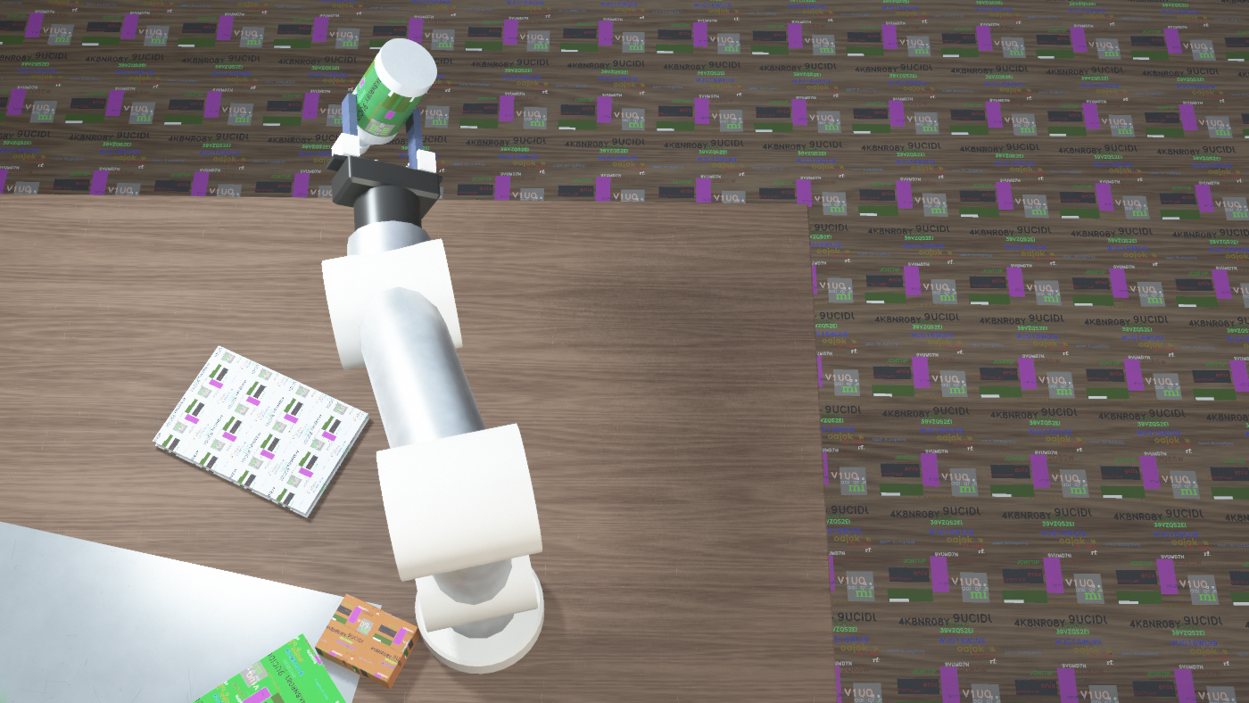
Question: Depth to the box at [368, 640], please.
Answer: 1.76 metres

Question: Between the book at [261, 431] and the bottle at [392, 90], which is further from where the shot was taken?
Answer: the book

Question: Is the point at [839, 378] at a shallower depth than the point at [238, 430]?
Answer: nope

